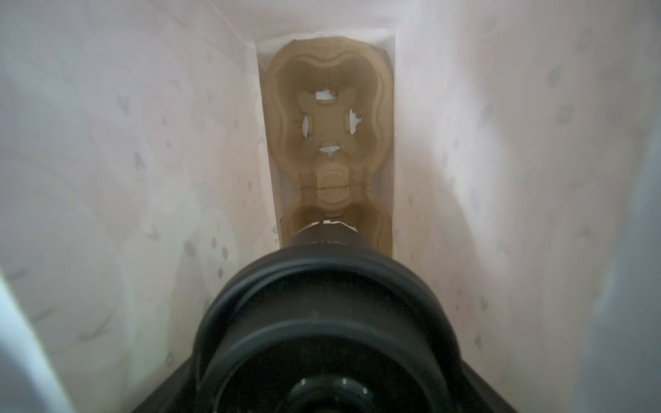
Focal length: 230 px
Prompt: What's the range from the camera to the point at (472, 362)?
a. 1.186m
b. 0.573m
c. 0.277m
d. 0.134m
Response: d

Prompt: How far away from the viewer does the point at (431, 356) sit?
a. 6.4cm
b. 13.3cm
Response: a

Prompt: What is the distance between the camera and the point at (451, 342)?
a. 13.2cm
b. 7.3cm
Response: b

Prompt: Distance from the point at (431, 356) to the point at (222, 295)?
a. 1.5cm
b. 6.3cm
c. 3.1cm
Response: b

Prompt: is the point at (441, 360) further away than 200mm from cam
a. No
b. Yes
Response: a

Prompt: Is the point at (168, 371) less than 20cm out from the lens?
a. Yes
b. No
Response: a

